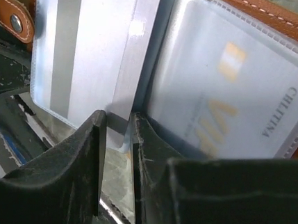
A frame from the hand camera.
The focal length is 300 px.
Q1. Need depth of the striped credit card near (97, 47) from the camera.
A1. Approx. 13.5 centimetres.

